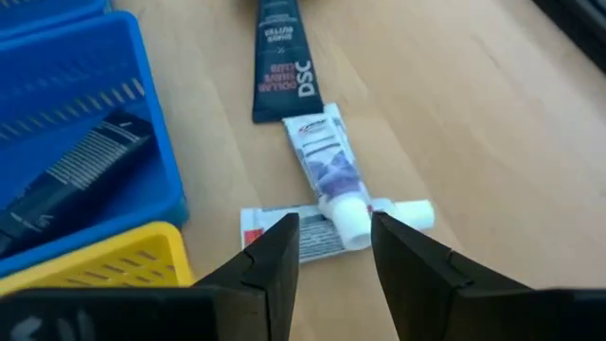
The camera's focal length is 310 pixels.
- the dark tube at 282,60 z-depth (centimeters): 19.8
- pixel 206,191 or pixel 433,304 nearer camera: pixel 433,304
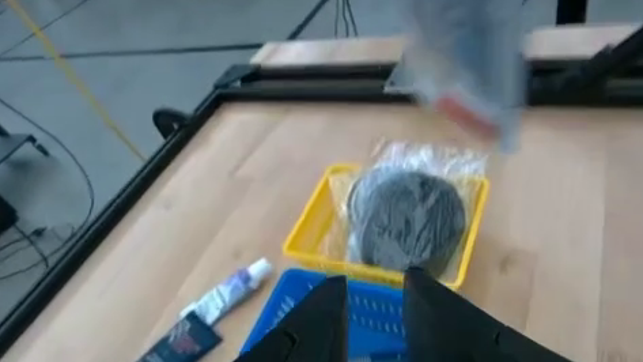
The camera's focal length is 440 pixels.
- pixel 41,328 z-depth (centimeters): 47.1
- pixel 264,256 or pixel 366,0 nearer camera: pixel 264,256
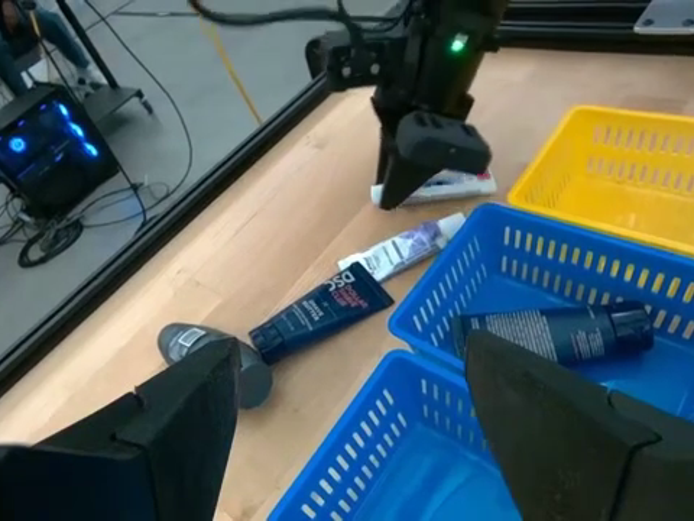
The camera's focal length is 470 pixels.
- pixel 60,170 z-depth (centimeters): 225.4
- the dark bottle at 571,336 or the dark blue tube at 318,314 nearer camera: dark bottle
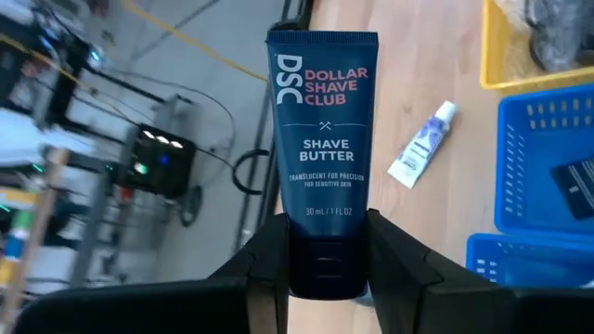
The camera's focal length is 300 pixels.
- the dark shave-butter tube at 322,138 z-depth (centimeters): 10.5
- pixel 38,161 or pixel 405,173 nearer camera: pixel 405,173
